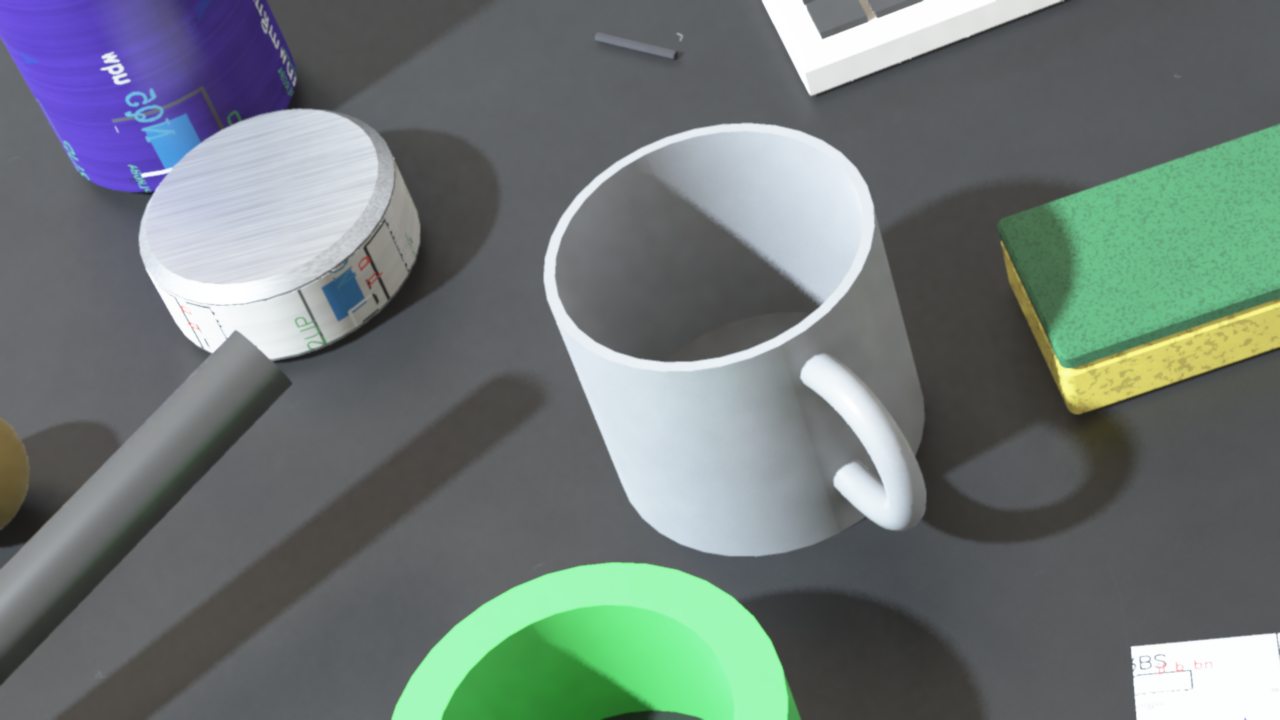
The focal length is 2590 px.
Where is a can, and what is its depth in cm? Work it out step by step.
Position in the image: (281, 232)
Edges: (161, 294), (400, 175)
Apparent span = sqrt((400 - 161)^2 + (294 - 175)^2) = 267 px
True span ≈ 8.3 cm
Distance from the camera = focal length * true span / apparent span = 2590 * 8.3 / 267 = 80.5 cm
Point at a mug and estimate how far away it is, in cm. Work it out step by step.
Position in the image: (726, 285)
Edges: (679, 134), (787, 550)
Apparent span = sqrt((787 - 679)^2 + (550 - 134)^2) = 430 px
True span ≈ 11.9 cm
Distance from the camera = focal length * true span / apparent span = 2590 * 11.9 / 430 = 71.7 cm
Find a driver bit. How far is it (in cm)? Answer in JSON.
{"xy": [636, 46], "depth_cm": 86.9}
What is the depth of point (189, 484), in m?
0.712
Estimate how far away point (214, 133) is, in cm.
86.5
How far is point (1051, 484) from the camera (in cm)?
70.7
